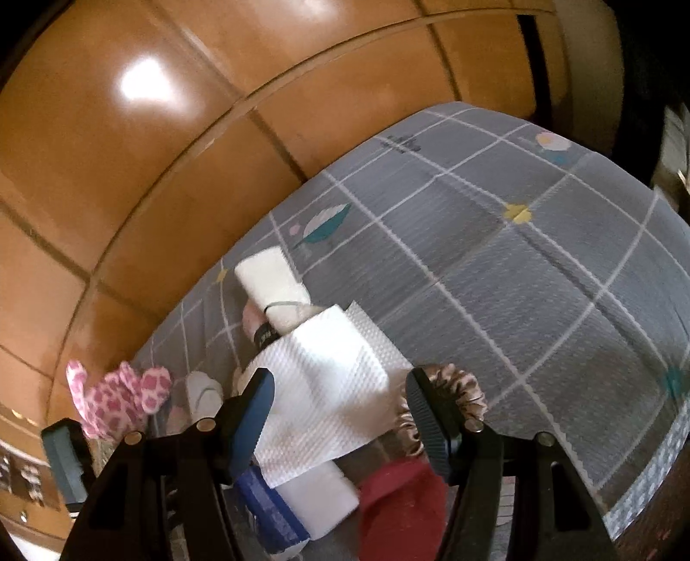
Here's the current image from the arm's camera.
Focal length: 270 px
At what distance from the camera does the leopard-print scrunchie near 472,395 appear? [inches] Just the number.

6

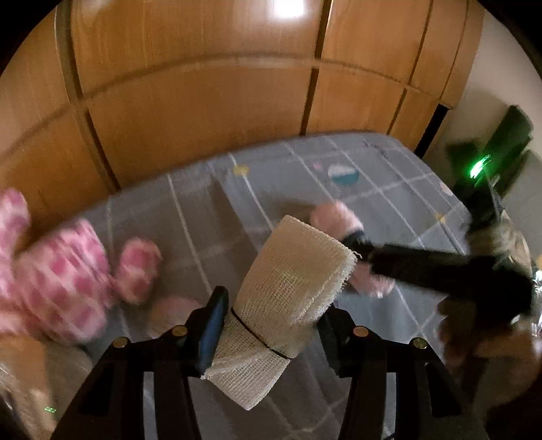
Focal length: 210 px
At what distance from the camera does the pink towel near 334,215 appear? [inches] Just the number.

9

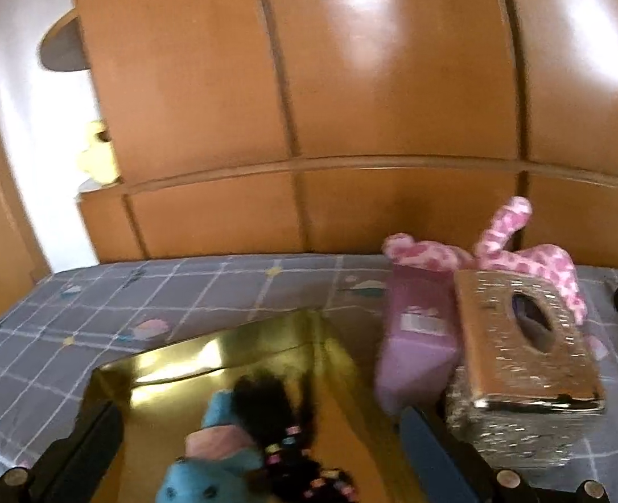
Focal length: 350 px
At what distance from the camera does the gold tray near 336,379 appear? [inches] Just the number.

14

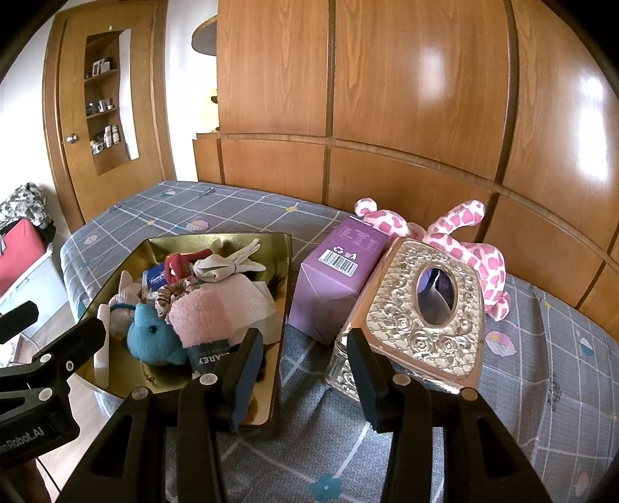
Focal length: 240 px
At what distance from the camera does the spot at 204,82 appear? [inches] Just the number.

43

